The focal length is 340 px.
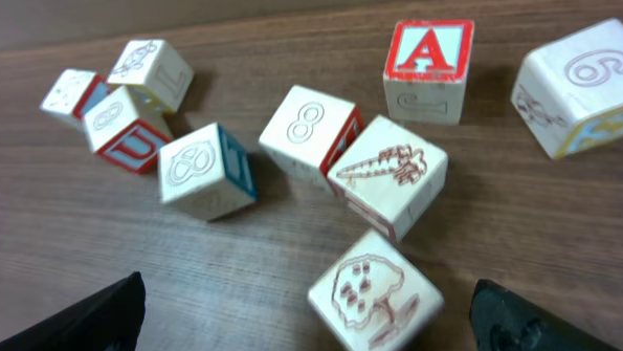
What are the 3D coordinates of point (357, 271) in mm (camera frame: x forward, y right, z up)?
(108, 15, -30)

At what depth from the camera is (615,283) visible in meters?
0.11

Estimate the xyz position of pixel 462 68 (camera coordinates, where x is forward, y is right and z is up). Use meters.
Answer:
(0.125, 0.056, 0.039)

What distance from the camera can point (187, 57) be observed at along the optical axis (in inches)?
8.64

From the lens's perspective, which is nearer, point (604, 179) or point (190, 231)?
point (604, 179)

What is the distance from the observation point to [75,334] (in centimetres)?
6.8

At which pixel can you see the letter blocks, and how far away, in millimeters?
(388, 182), 117 millimeters

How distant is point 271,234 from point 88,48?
0.23 metres

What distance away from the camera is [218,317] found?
14.6cm

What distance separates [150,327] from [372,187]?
0.12 meters

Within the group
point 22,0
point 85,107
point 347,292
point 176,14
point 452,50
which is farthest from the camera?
point 22,0

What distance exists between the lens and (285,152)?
0.13 m

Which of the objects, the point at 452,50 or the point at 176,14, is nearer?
the point at 452,50

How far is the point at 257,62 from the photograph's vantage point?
199mm

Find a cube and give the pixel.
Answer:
(427,68)

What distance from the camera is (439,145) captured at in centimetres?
14.6

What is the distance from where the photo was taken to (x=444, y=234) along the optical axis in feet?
0.43

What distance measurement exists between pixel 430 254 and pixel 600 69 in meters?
0.08
